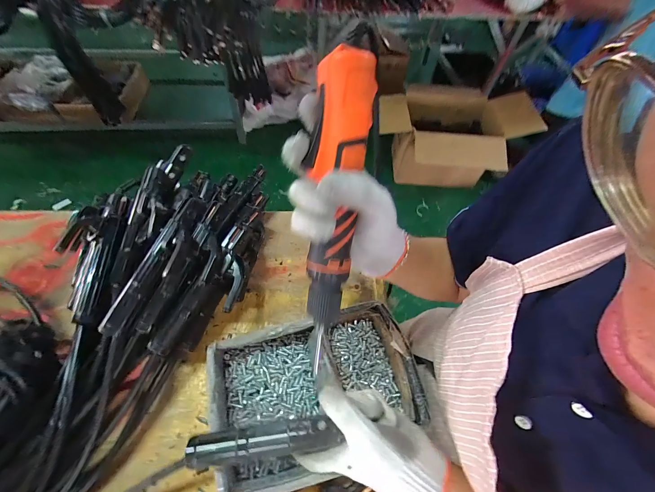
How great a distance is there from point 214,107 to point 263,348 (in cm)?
173.5

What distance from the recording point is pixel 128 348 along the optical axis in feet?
1.138

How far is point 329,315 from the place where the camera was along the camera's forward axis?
10.18 inches

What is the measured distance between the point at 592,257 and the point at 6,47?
2889 millimetres

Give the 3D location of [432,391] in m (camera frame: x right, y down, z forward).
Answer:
(0.148, 0.204, 0.392)

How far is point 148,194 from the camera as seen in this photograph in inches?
16.43

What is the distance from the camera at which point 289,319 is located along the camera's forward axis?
45.9cm

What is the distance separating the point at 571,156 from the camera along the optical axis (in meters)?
0.207

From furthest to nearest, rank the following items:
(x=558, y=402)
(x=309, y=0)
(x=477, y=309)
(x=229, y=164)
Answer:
(x=229, y=164) > (x=309, y=0) > (x=477, y=309) > (x=558, y=402)

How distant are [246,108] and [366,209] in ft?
5.851

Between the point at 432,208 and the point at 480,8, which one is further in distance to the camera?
the point at 432,208

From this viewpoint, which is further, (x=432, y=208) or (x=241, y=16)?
(x=432, y=208)

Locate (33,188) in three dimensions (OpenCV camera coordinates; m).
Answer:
(-1.585, -0.311, 1.507)

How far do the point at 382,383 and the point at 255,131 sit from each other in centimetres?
179.8

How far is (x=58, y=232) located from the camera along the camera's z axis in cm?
51.5

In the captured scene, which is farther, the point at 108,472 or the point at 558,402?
the point at 108,472

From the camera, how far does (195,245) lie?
386mm

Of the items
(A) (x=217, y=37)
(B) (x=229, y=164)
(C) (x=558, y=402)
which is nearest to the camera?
(C) (x=558, y=402)

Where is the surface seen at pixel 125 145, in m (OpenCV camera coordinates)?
(-1.239, -0.616, 1.718)

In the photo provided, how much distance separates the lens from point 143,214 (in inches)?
16.12

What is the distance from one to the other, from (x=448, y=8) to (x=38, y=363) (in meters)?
1.586

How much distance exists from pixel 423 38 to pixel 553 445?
2.501 meters

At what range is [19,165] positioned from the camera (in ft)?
4.743
